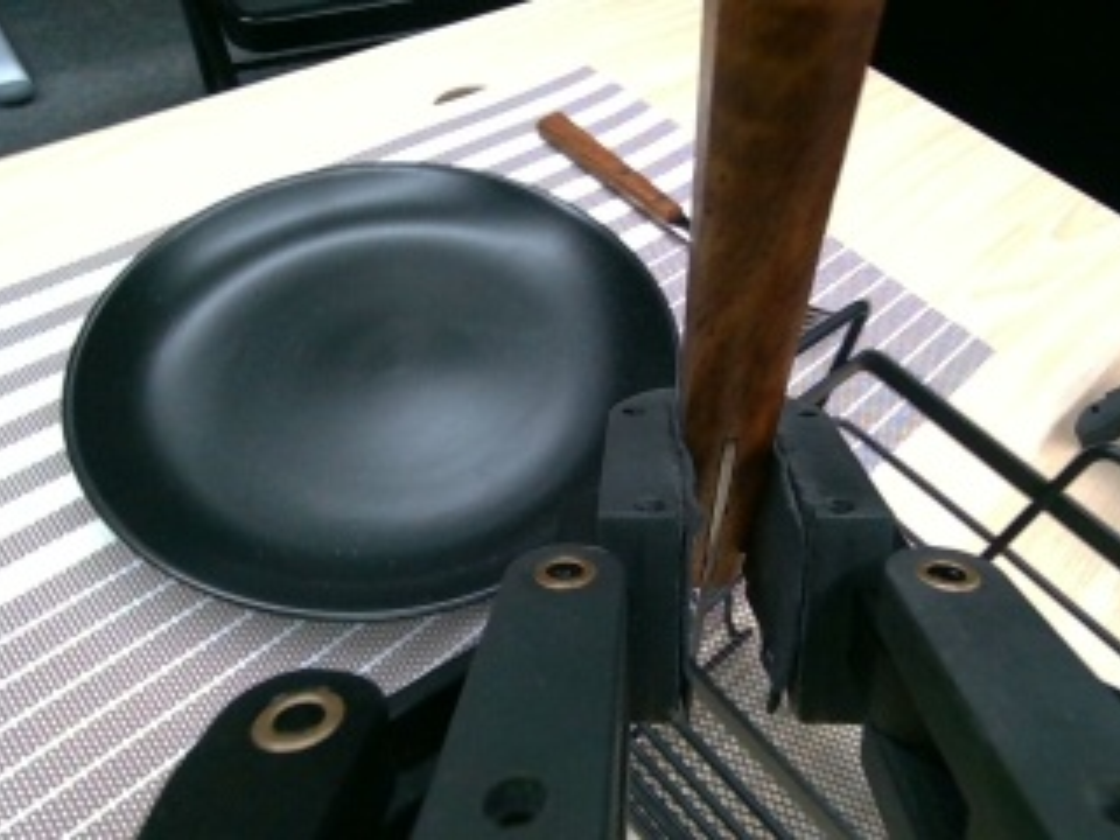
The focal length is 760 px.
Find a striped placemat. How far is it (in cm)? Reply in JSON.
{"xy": [82, 659], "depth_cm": 22.3}
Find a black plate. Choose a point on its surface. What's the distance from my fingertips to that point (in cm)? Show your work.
Where the fingertips would meet: at (716, 470), depth: about 11.4 cm
Black plate: at (358, 358), depth: about 29.3 cm
Forward = object depth - fingertip depth = 29.3 - 11.4 = 17.9 cm
Right of the fingertips: about -12.3 cm
Down from the fingertips: about -3.1 cm
Total distance = sqrt(forward^2 + right^2 + down^2) = sqrt(17.9^2 + (-12.3)^2 + (-3.1)^2) = 21.9 cm
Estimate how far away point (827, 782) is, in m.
0.231
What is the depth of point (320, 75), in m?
0.414
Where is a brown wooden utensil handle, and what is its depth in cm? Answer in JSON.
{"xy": [789, 47], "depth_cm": 5.6}
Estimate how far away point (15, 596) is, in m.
0.231
